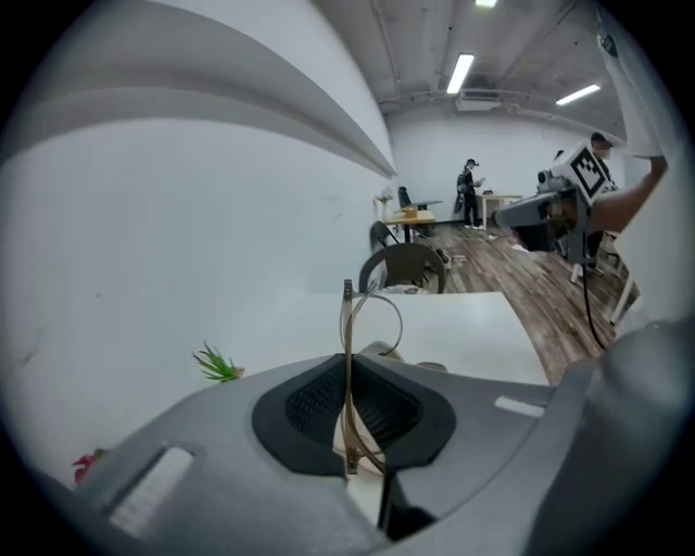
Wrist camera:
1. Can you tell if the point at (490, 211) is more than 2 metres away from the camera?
yes
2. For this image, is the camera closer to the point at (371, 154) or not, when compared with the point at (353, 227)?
no
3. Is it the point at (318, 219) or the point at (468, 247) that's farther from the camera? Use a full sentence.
Between the point at (318, 219) and the point at (468, 247), the object deeper in the scene is the point at (468, 247).
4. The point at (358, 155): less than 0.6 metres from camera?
no
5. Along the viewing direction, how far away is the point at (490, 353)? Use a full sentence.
The z-distance from the camera to the point at (490, 353) is 0.22 metres.
